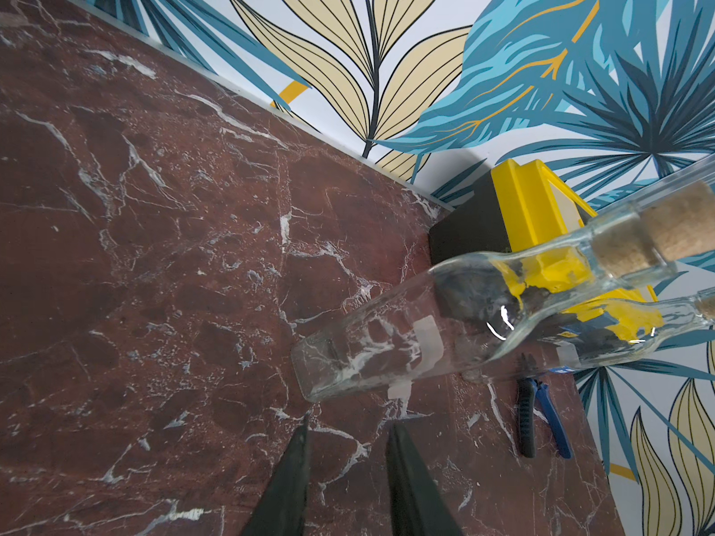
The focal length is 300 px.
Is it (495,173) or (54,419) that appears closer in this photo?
(54,419)

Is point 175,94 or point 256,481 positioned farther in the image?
point 175,94

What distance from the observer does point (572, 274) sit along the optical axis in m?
0.13

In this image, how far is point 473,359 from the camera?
159 millimetres

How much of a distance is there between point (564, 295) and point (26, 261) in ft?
1.06

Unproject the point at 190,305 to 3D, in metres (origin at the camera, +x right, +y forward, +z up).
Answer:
(-0.142, 0.250, -0.030)

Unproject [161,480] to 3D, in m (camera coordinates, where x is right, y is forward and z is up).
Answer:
(-0.133, 0.199, -0.135)

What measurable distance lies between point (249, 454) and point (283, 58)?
1.360 feet

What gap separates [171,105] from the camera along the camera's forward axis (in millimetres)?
311

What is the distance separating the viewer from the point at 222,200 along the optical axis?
1.001 feet

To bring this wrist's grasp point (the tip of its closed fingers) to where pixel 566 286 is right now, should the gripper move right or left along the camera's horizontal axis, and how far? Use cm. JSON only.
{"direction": "right", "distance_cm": 9.2}

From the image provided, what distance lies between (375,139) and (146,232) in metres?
0.36

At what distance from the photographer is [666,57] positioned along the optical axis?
1.366ft

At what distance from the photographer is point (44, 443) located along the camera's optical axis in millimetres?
174

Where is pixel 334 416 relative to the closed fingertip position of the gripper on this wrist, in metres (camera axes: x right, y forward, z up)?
(-0.020, 0.195, -0.085)

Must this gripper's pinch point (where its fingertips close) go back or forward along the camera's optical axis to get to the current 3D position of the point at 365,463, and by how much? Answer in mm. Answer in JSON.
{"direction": "back", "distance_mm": 20}

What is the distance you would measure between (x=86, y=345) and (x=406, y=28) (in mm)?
436

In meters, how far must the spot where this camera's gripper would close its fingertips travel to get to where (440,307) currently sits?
0.09

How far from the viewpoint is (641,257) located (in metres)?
0.11

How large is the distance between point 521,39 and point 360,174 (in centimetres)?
25.6

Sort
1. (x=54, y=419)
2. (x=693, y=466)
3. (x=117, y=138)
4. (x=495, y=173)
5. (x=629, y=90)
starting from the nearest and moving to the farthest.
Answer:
(x=54, y=419), (x=117, y=138), (x=495, y=173), (x=629, y=90), (x=693, y=466)

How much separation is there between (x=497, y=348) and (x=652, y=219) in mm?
76

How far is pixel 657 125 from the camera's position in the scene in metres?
0.51

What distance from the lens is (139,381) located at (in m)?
0.21

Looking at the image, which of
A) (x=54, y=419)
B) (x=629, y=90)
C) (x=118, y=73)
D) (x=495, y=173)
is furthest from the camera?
(x=629, y=90)

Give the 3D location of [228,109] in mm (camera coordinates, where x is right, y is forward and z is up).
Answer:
(-156, 355, 178)

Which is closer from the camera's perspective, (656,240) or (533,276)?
(656,240)
